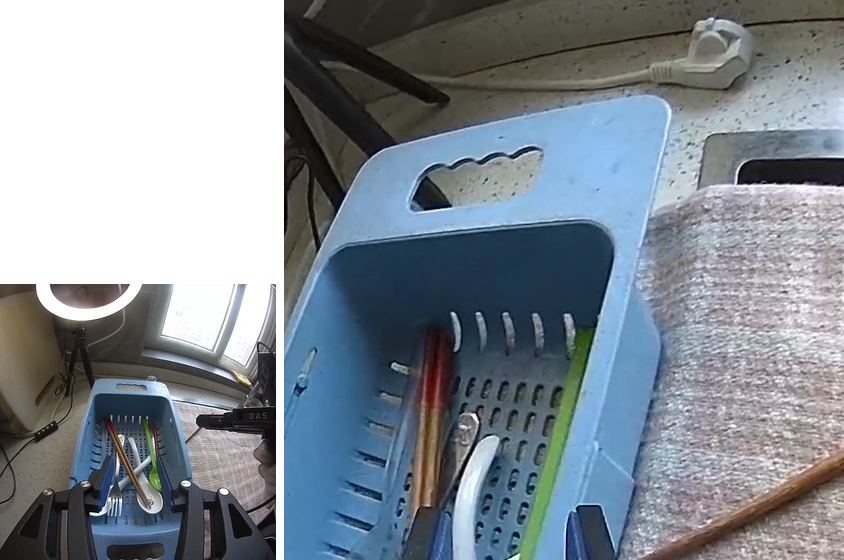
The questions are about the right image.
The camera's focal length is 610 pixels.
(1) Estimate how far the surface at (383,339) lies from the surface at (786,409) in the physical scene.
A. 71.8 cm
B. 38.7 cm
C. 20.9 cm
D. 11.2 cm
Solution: C.
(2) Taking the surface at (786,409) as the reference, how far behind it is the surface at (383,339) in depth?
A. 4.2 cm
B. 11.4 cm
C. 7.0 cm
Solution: B.
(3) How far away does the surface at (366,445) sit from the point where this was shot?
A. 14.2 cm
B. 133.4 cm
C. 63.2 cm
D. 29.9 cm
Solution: D.
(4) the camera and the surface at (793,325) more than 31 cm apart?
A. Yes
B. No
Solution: B.
